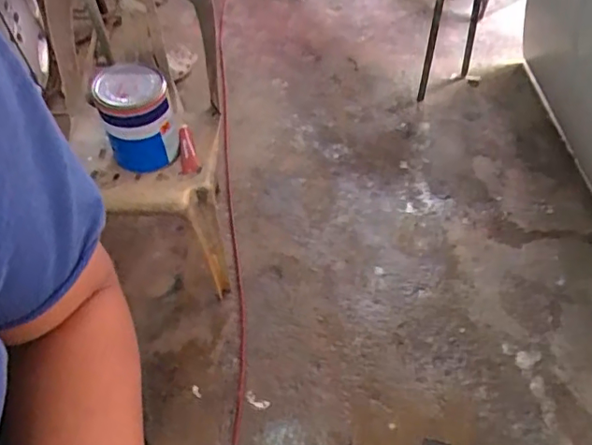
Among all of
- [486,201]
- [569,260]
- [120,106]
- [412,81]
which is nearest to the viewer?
[120,106]

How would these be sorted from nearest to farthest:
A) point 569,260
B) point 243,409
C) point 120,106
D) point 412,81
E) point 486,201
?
point 120,106 < point 243,409 < point 569,260 < point 486,201 < point 412,81

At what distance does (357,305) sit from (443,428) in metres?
0.380

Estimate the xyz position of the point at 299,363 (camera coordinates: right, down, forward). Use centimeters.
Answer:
(1.1, 36.7, 146.5)

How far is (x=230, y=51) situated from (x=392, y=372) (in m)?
1.275

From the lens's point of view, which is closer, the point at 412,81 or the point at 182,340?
the point at 182,340

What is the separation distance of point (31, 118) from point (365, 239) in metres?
1.390

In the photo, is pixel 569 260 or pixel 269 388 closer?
pixel 269 388

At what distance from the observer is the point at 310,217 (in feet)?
5.644

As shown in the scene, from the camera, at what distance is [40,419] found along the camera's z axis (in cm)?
33.5

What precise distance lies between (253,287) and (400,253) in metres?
0.435

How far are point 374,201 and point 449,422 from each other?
758mm

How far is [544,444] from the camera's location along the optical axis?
1.325 metres

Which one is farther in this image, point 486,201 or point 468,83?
point 468,83

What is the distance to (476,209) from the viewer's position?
69.40 inches

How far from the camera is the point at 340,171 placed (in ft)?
6.136

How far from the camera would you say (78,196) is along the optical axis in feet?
1.067

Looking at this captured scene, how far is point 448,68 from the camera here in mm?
2149

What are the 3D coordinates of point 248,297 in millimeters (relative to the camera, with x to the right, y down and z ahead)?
(-133, 211, 1585)

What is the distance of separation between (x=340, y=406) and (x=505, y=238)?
73.3cm

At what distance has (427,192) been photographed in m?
1.764

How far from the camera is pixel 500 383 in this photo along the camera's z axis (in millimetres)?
1413

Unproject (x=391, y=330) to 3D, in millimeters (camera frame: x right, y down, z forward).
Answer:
(255, 287, 1480)
